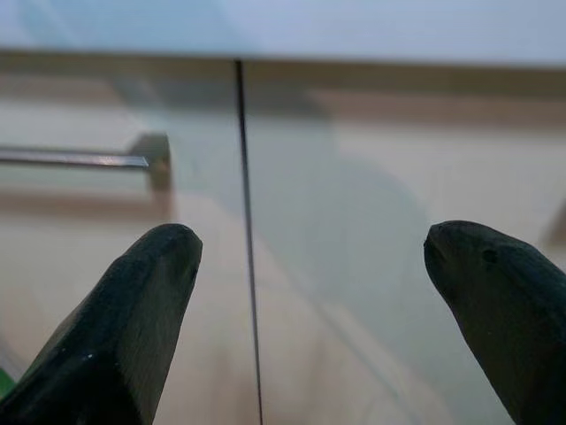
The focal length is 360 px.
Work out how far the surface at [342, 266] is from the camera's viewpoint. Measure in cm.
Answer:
Somewhere near 25.4 centimeters.
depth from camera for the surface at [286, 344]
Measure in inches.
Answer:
The surface at [286, 344] sits about 12.5 inches away.
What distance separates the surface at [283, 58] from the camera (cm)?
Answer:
15.8 centimeters.
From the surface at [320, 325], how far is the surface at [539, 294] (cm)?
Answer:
Somewhere around 24.7 centimeters.
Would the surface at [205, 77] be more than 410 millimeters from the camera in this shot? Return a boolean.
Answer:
False
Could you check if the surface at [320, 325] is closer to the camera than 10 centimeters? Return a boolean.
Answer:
False
